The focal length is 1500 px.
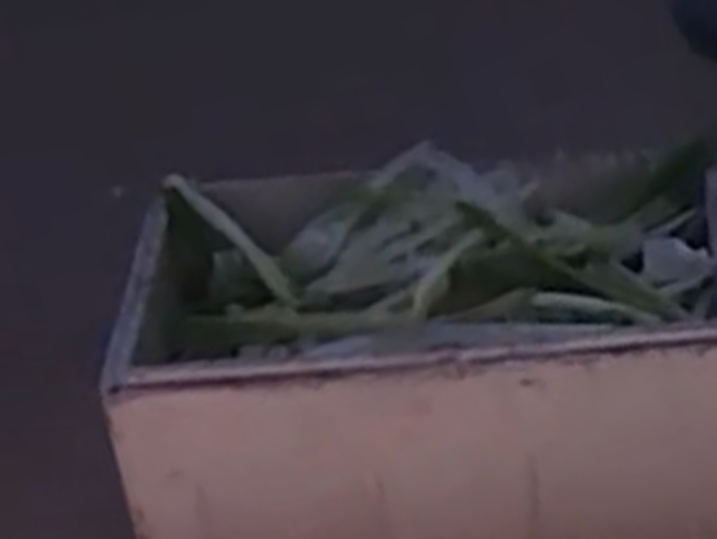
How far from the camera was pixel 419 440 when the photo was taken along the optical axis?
1.06 meters

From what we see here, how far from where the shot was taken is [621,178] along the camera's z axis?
4.569 ft

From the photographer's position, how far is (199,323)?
1156mm

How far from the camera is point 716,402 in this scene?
1.06m

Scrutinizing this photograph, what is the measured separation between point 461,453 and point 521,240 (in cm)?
22.5

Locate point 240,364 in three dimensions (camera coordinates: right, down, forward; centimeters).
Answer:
(-8.1, 6.6, 103.7)

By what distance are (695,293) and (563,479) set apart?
268 mm

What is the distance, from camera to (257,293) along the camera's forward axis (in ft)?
3.98

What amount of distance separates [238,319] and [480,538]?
0.25m

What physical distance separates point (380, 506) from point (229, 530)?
0.11m

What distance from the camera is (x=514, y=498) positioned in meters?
1.10

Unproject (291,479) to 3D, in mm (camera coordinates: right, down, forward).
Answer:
(-48, 151, 1072)

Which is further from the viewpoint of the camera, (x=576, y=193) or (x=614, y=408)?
(x=576, y=193)

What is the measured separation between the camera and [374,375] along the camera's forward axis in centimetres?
103.8

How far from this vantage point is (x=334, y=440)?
3.460 feet

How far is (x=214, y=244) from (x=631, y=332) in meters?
0.38

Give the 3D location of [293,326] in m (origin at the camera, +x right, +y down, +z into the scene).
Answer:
(-0.050, 0.044, 1.149)

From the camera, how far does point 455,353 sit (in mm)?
1049

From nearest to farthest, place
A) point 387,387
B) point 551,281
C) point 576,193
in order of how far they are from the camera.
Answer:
point 387,387
point 551,281
point 576,193

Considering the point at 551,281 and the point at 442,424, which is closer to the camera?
the point at 442,424

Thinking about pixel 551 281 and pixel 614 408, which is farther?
pixel 551 281

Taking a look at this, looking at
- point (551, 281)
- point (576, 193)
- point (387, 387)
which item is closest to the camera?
point (387, 387)

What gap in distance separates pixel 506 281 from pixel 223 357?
0.25 m
